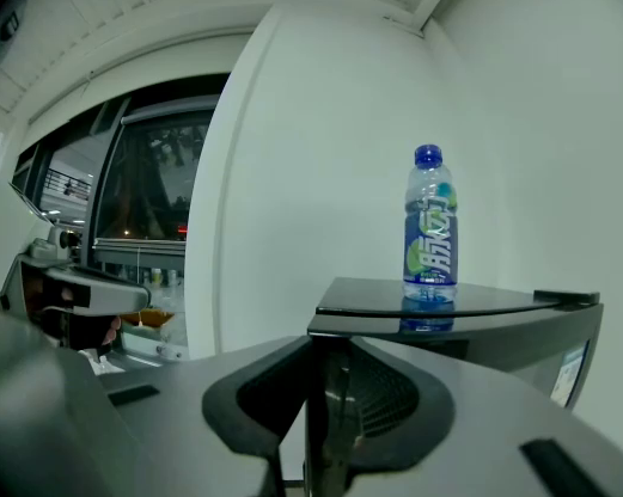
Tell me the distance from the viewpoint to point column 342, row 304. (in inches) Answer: Approximately 6 in.
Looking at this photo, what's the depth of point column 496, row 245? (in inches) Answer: Approximately 17 in.
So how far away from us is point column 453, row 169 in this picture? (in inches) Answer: Approximately 22 in.
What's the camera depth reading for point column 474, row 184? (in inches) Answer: Approximately 21 in.
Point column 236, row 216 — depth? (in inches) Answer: Approximately 20 in.
